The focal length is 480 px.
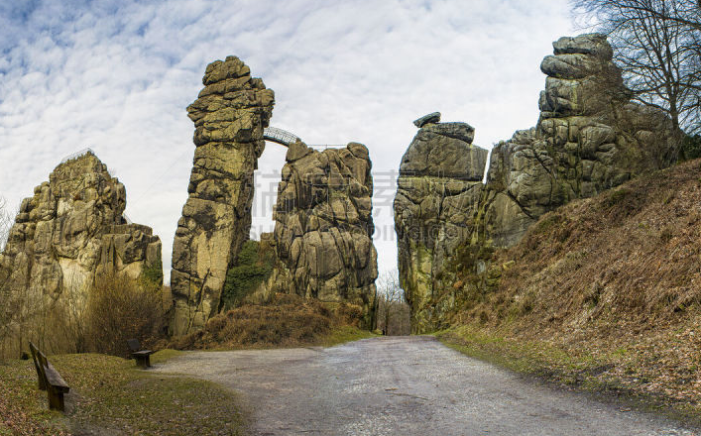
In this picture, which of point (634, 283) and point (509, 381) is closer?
point (509, 381)

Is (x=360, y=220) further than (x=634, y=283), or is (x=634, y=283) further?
(x=360, y=220)

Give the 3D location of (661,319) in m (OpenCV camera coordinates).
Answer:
(6.17, 2.01, 9.52)

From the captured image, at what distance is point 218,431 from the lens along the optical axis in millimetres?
6569

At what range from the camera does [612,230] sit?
64.4ft

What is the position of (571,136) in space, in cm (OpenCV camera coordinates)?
(1573, -583, 3402)

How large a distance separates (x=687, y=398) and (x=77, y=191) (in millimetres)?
55995

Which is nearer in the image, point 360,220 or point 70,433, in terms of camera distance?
point 70,433

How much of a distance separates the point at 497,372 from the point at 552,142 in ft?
92.2

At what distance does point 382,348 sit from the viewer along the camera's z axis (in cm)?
1940

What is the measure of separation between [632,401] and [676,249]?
679cm

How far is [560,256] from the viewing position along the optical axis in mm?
21683

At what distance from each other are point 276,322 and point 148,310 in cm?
616

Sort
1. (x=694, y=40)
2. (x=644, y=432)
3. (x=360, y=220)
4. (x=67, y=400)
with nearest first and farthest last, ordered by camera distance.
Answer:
(x=644, y=432) → (x=67, y=400) → (x=694, y=40) → (x=360, y=220)

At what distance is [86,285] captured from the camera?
42384 mm

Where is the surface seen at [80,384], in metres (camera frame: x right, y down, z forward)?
(-5.45, 3.37, 9.99)

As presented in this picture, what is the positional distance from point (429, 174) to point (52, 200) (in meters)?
39.8

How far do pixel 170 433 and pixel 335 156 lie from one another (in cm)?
4582

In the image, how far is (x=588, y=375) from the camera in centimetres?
841

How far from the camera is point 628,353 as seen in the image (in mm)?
8843

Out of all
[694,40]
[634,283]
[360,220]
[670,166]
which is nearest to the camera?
[634,283]

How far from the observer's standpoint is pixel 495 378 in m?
9.59

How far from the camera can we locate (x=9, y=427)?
5.94m
